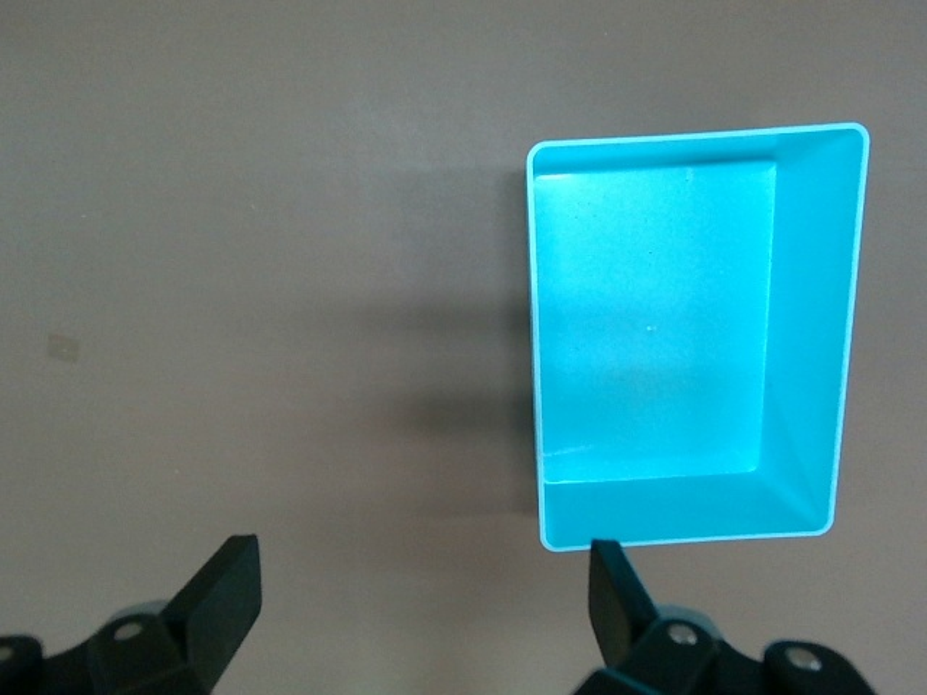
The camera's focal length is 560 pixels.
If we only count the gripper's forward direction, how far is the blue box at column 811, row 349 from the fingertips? 0.297 metres
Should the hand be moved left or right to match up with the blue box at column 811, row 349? right
